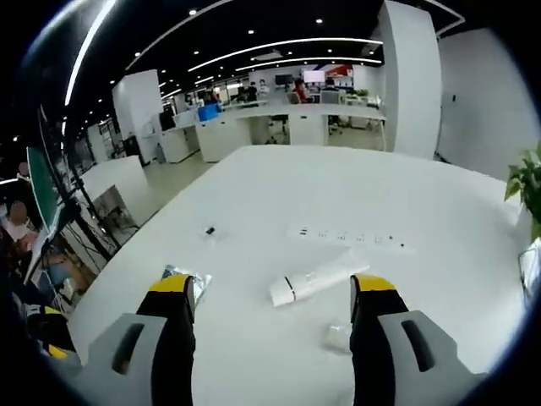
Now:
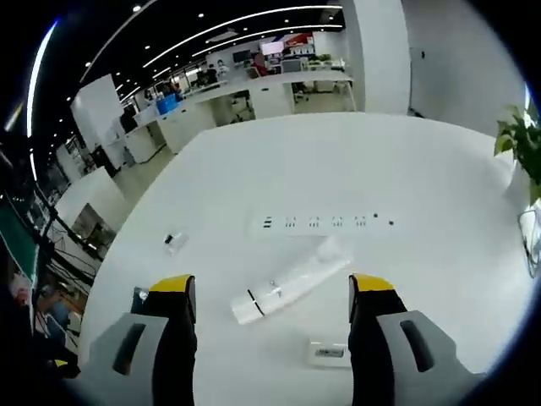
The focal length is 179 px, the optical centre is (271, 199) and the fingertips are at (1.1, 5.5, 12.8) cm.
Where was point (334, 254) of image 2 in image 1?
[354, 261]
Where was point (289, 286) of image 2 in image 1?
[317, 280]
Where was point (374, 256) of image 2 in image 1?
[386, 267]
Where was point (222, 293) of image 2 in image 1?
[260, 278]
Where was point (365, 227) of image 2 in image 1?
[381, 245]
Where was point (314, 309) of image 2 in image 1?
[336, 300]
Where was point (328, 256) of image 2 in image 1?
[349, 262]
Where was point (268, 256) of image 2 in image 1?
[302, 255]
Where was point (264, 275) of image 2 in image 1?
[295, 269]
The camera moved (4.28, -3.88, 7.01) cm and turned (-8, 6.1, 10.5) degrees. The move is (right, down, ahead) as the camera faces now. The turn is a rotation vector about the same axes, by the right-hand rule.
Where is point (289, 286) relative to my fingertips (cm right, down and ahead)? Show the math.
In image 1: (317, 280)
Lens distortion: small
With the camera's turn undone = (317, 280) rotated by (8, -6.1, -10.5) degrees = (306, 243)
Disparity in y = 243 − 286 = -43 px
Pixels from centre = 243 − 199 = 44 px
Depth = (focal length × move down − pixels from centre × move ahead) ÷ disparity = (179 × (-3.88) − 44 × 7.01) ÷ (-43) = (-694.52 − 308.44) ÷ (-43) = -1002.96 ÷ (-43) = 23.3 cm
Right of the camera ≈ 2.5 cm
Down from the camera ≈ 12.5 cm
Offset = (right, down, depth) − fingertips = (2.5, 12.5, 23.3) − (1.1, 5.5, 12.8) = (1.4, 7.0, 10.5) cm
Between the fingers? no
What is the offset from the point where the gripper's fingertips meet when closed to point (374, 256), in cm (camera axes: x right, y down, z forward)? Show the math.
In image 1: (386, 267)
Lens distortion: significant, but it mostly cancels in the depth
With the camera's turn undone = (386, 267) rotated by (8, -6.1, -10.5) degrees = (365, 219)
Disparity in y = 219 − 256 = -37 px
Pixels from centre = 219 − 199 = 20 px
Depth = (focal length × move down − pixels from centre × move ahead) ÷ disparity = (179 × (-3.88) − 20 × 7.01) ÷ (-37) = (-694.52 − 140.2) ÷ (-37) = -834.72 ÷ (-37) = 22.6 cm
Right of the camera ≈ 15.3 cm
Down from the camera ≈ 8.6 cm
Offset = (right, down, depth) − fingertips = (15.3, 8.6, 22.6) − (1.1, 5.5, 12.8) = (14.2, 3.1, 9.8) cm
Between the fingers? no
